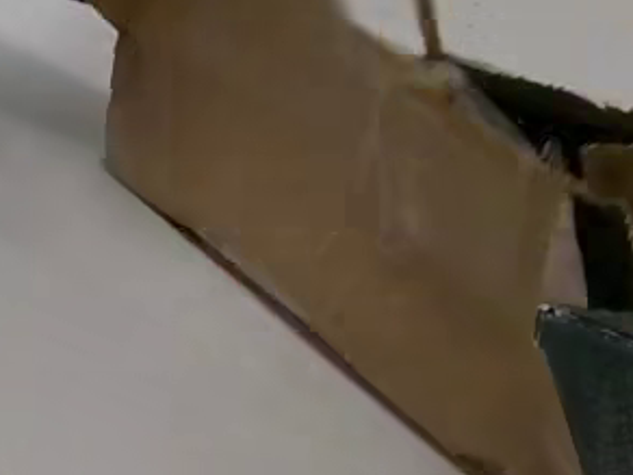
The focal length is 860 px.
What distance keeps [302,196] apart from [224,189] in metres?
0.034

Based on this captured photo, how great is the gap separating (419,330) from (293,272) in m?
0.048

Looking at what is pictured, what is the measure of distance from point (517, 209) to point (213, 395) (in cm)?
10.8

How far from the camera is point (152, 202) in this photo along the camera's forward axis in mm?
317

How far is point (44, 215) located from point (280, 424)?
118 millimetres

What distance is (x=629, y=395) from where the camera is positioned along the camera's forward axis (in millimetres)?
90

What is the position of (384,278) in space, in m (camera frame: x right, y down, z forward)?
(0.019, 0.012, 0.258)

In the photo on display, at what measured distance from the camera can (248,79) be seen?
0.886 feet

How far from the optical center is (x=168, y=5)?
277mm

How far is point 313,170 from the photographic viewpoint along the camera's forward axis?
265 mm

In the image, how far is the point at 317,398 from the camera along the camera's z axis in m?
0.267

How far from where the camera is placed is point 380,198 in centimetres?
24.8

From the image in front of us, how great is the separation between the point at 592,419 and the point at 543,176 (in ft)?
0.360

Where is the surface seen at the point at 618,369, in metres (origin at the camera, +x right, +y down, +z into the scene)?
(0.030, 0.014, 0.092)

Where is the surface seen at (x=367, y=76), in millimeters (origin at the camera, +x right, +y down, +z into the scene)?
(13, -44, 239)

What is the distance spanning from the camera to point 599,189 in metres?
0.191

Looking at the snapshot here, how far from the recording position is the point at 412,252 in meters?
0.245
